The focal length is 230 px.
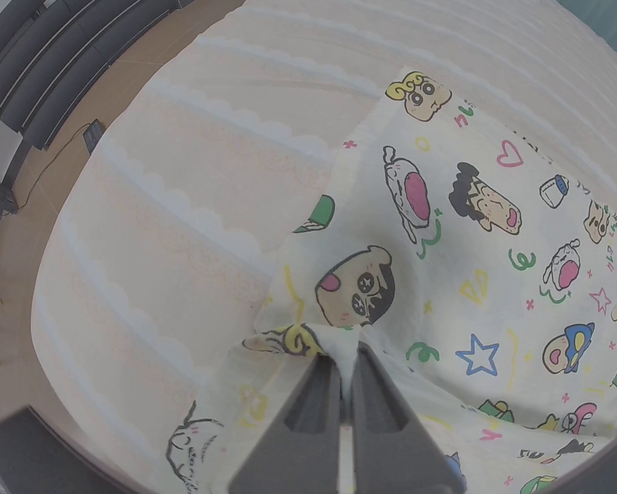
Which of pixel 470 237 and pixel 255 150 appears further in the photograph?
pixel 255 150

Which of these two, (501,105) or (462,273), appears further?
(501,105)

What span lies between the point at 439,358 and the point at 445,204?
93 mm

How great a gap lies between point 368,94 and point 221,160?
0.12 meters

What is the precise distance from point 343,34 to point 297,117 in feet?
0.42

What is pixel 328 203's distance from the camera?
13.0 cm

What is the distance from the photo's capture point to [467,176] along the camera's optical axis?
129 mm

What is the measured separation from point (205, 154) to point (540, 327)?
0.26 metres

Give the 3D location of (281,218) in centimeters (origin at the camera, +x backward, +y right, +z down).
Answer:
(-13.5, -1.6, -1.7)

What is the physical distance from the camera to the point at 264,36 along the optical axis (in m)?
0.18

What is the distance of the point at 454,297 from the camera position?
0.379ft

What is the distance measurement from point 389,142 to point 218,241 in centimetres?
12.6

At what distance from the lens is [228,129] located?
0.15 metres

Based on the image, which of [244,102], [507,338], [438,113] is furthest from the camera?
[244,102]

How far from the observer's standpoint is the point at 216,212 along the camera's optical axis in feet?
0.46

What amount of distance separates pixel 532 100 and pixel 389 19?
0.18 metres

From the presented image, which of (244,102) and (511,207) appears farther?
(244,102)

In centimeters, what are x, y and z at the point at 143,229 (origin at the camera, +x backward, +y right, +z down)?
(-14.3, -11.5, -1.0)

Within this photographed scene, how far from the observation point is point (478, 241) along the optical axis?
4.73 inches

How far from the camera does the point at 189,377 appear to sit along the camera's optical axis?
12.1 centimetres

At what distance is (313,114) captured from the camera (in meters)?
0.15

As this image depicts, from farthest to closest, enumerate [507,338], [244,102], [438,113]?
1. [244,102]
2. [438,113]
3. [507,338]

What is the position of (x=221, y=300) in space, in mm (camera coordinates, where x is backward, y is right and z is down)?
(-129, -50, 31)
